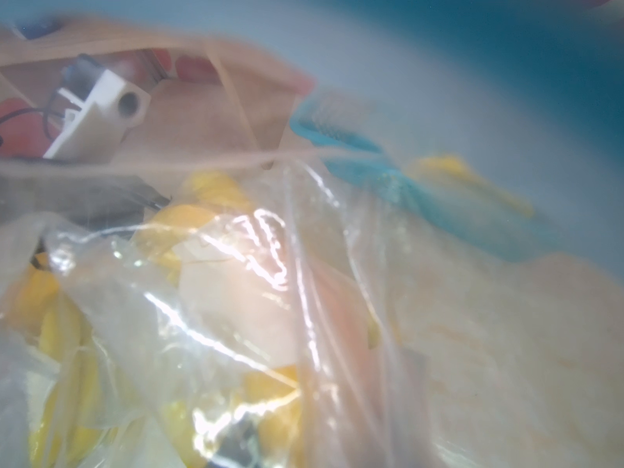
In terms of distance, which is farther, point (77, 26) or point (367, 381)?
point (77, 26)

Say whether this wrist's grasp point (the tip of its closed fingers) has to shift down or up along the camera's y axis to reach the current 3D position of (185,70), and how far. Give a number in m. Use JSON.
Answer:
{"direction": "up", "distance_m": 0.447}

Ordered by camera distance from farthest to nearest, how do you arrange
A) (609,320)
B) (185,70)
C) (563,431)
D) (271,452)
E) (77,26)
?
(185,70)
(77,26)
(609,320)
(563,431)
(271,452)

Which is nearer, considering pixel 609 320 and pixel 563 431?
pixel 563 431

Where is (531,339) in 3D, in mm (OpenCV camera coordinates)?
(225, 101, 273)

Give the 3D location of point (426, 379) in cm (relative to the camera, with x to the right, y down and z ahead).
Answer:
(11.7, 13.8, 27.3)

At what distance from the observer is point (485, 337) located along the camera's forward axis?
28.1cm

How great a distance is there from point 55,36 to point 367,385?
595 mm

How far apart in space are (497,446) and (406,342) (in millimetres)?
104

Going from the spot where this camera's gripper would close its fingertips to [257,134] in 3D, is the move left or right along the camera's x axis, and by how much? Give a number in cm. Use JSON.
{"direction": "left", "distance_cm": 7.9}

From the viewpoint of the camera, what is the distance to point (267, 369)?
274 mm

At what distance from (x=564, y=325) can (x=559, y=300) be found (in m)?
0.025

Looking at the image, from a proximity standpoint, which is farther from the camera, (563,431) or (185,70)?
(185,70)

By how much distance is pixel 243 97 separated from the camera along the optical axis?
34.2cm

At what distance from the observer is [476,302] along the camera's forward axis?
0.982ft

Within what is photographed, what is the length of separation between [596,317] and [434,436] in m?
0.202

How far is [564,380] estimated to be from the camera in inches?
9.96

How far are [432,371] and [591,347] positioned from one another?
0.500 ft

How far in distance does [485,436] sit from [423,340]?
0.283 ft

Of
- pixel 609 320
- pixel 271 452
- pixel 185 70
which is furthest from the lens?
pixel 185 70

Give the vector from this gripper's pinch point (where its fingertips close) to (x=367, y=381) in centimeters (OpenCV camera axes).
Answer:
(5.7, 9.2, 17.6)

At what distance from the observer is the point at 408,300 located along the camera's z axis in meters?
0.313

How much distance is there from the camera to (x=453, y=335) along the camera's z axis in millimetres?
287

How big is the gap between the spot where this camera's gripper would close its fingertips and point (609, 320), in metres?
0.348

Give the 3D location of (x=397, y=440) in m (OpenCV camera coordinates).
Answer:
(0.080, 0.179, 0.251)

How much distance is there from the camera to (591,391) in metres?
0.246

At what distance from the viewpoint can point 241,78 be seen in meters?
0.336
